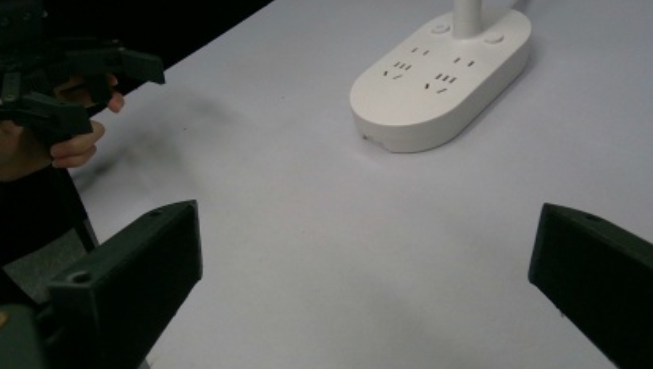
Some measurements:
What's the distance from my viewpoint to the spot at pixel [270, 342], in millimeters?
209 millimeters

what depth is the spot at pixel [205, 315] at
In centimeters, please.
23.5 centimeters

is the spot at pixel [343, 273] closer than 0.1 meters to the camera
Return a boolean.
False

